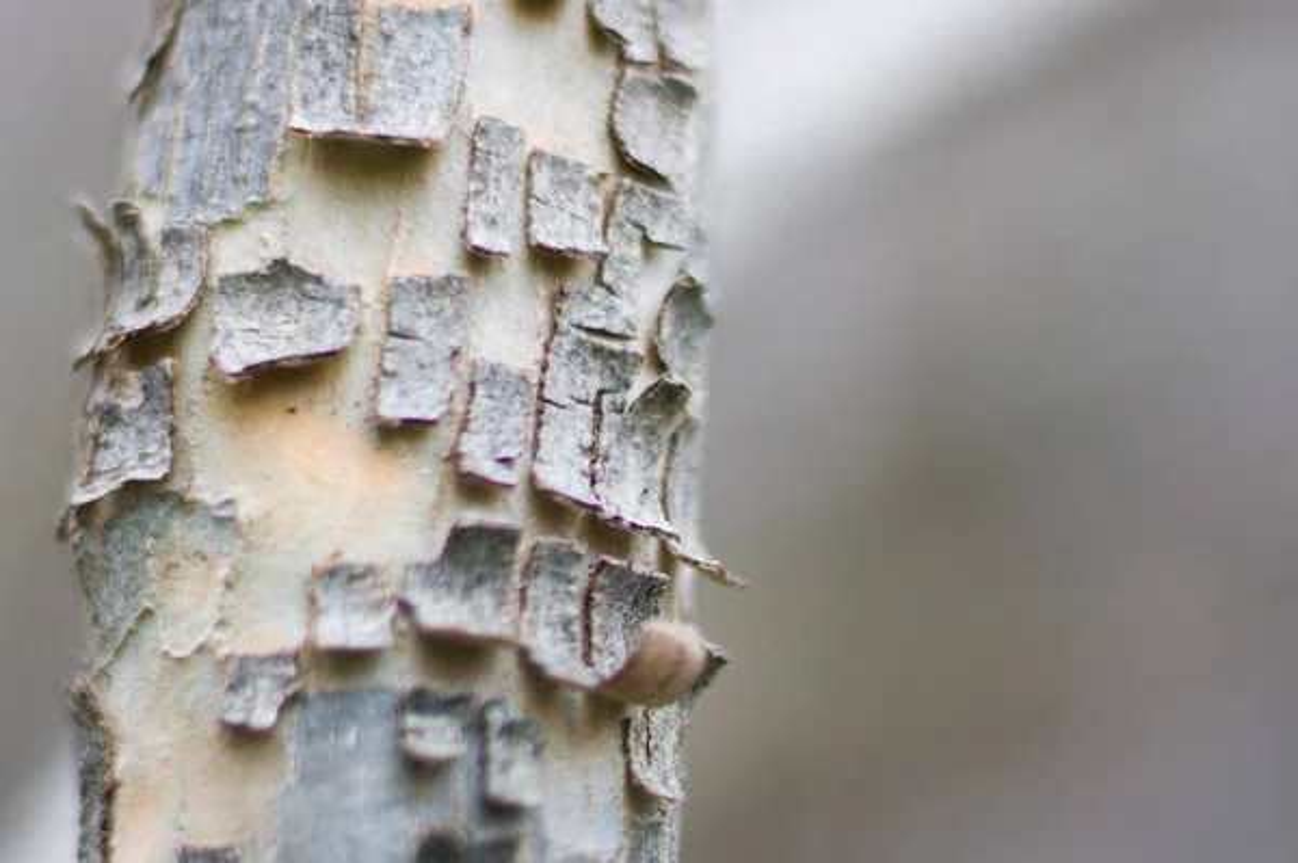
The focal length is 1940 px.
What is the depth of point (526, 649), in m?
0.179
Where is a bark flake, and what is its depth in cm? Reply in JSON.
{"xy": [691, 505], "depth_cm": 20.4}
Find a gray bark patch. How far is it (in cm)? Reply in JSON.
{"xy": [578, 409], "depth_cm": 18.7}
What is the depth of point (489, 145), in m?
0.189
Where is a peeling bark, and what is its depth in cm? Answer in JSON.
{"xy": [126, 431], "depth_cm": 18.4}
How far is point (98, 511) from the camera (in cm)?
18.6
